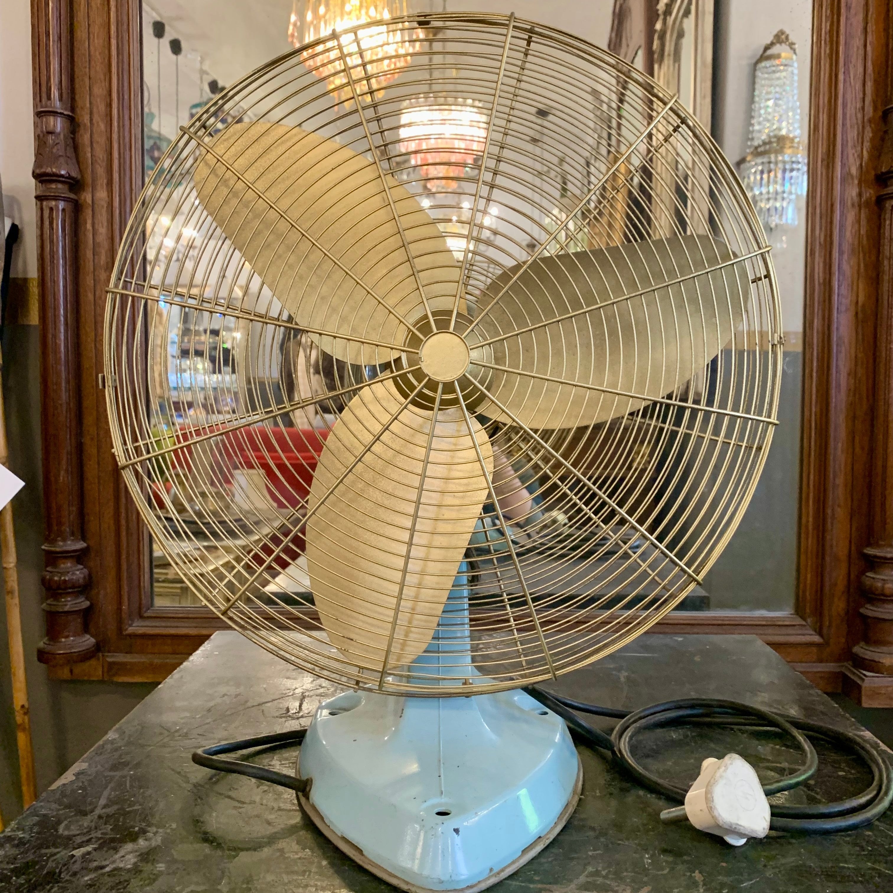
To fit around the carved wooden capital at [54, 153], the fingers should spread 3.9 cm.
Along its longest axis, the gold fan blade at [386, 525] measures 16.1 cm.
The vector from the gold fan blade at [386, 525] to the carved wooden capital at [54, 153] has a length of 59.7 cm.
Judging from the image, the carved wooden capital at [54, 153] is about 8.9 cm long.
